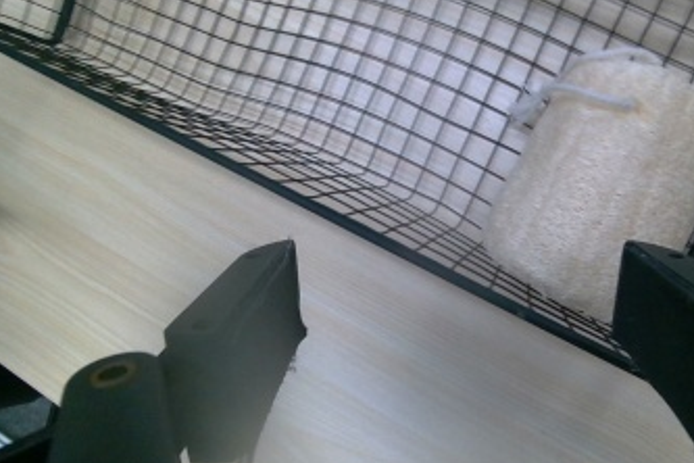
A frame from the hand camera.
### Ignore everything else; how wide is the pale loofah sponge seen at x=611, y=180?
About 6 cm.

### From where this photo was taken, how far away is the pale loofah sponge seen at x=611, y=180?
That's 13 cm.

